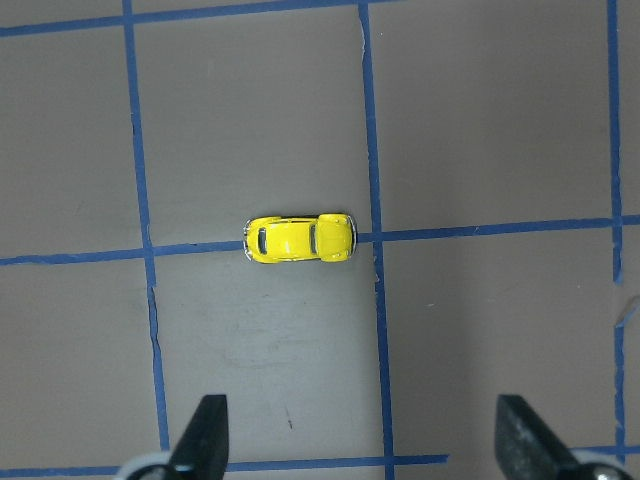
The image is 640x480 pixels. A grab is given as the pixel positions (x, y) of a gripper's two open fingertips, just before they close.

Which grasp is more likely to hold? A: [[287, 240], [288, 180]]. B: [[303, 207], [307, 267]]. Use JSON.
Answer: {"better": "B", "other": "finger_hits_object"}

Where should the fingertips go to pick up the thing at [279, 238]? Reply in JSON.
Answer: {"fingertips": [[298, 208], [300, 269]]}

